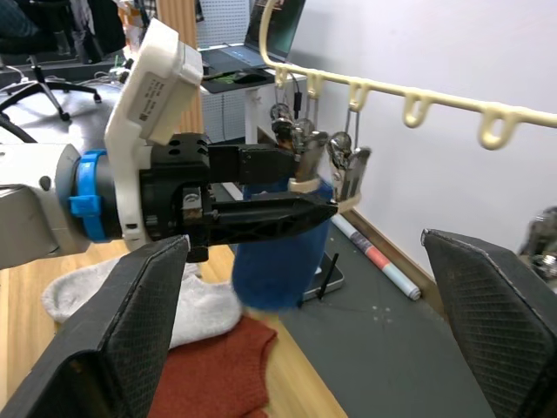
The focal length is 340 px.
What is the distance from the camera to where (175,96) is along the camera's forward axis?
5.83 inches

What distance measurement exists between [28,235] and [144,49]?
0.106m

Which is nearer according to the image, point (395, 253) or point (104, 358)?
point (104, 358)

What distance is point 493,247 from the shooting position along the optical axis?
8.0 cm

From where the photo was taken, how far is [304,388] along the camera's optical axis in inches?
11.75

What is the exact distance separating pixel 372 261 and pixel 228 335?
973mm

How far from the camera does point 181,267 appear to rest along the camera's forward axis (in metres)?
0.101

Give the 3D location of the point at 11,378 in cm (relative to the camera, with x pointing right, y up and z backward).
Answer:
(-23.4, -15.1, -29.3)

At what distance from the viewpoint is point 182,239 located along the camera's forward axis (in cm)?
10.3

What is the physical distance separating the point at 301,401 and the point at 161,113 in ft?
0.859

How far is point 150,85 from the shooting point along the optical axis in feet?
0.463

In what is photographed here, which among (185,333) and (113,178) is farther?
(185,333)

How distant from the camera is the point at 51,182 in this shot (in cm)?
16.1

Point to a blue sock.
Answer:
[278, 253]

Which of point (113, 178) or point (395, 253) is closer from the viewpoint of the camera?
point (113, 178)

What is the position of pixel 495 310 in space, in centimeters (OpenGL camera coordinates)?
(4.6, -2.2, -7.1)

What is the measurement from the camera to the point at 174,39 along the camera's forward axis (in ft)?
0.468

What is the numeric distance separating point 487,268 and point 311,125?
0.150 metres
